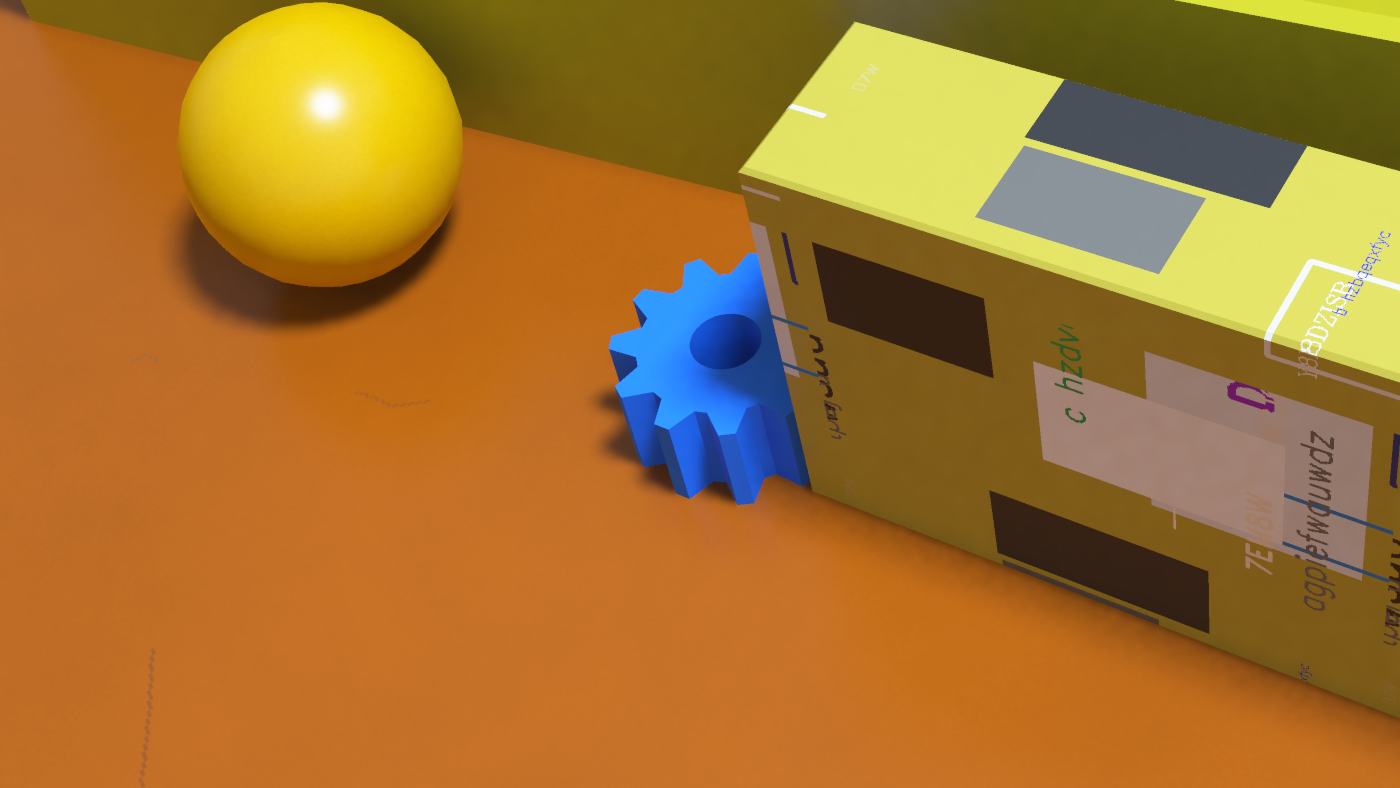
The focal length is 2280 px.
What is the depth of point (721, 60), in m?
0.438
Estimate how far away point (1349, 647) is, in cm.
35.8
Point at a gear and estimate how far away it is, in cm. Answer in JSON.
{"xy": [709, 384], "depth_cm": 41.0}
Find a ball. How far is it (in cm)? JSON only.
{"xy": [320, 145], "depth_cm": 43.0}
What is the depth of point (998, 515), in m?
0.386
